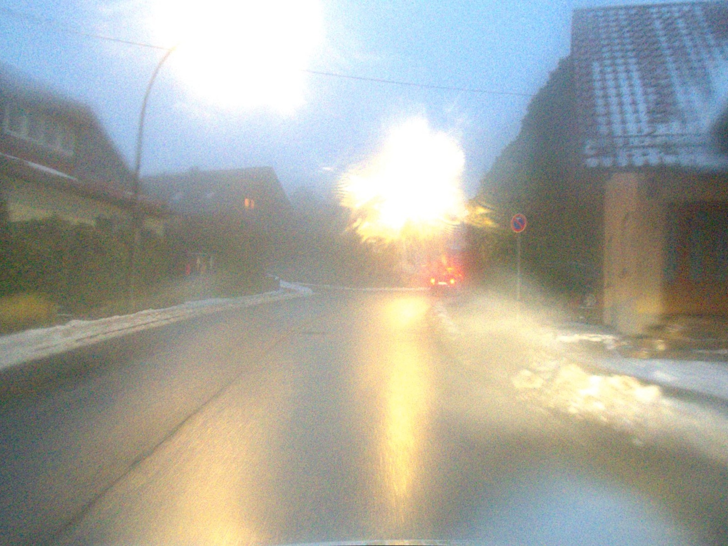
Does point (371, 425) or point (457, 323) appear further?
point (457, 323)

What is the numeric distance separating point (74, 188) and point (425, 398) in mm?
15604

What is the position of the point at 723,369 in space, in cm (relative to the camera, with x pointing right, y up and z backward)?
(500, -128, -1008)

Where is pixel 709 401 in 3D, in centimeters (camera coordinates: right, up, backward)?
(382, -136, -802)

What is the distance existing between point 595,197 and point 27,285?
598 inches

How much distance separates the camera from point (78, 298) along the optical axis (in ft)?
58.4

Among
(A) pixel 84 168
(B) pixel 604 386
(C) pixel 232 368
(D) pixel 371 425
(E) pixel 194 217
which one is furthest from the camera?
(E) pixel 194 217

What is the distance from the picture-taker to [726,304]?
13.2 meters

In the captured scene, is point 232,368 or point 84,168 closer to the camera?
point 232,368

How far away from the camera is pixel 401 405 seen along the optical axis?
8457mm

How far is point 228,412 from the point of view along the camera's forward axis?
789 centimetres

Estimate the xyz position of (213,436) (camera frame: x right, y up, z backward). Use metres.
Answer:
(-1.39, -1.43, -6.83)

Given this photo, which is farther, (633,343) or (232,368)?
(633,343)

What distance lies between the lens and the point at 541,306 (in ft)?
58.8

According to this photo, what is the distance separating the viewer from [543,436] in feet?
23.3

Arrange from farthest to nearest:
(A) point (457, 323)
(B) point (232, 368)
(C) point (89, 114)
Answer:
1. (C) point (89, 114)
2. (A) point (457, 323)
3. (B) point (232, 368)

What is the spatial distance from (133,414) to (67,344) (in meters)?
6.14

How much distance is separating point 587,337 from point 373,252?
43.9m

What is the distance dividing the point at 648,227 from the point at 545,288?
4575 mm

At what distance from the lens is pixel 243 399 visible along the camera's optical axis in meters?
8.57

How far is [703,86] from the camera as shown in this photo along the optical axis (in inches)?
528

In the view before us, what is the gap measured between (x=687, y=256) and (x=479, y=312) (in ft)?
39.3

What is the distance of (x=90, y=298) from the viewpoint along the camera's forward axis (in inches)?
703
